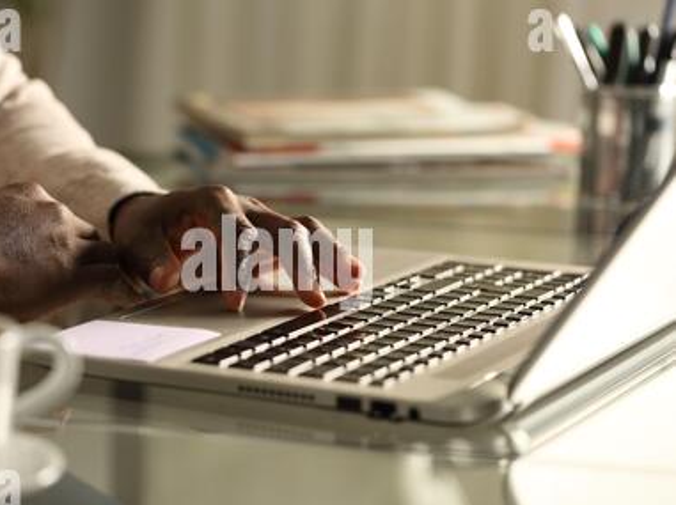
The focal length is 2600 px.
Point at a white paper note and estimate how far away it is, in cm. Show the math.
Pixel: (132, 339)
Endpoints: (64, 339), (217, 335)
Apparent size = √((217 - 64)² + (339 - 335)²) = 153 px
Physical size ≈ 8.7 cm
Distance = focal length · physical size / apparent size = 2600 · 8.7 / 153 = 147.8 cm
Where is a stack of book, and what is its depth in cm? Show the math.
Pixel: (375, 149)
Endpoints: (183, 142), (573, 156)
Apparent size = √((573 - 183)² + (156 - 142)²) = 390 px
Physical size ≈ 33.2 cm
Distance = focal length · physical size / apparent size = 2600 · 33.2 / 390 = 221.3 cm
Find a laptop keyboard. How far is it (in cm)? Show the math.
Pixel: (403, 325)
Endpoints: (194, 360), (584, 279)
Apparent size = √((584 - 194)² + (360 - 279)²) = 398 px
Physical size ≈ 23.5 cm
Distance = focal length · physical size / apparent size = 2600 · 23.5 / 398 = 153.5 cm
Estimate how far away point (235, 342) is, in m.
1.476
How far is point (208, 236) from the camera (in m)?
1.653
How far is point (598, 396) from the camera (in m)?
1.469
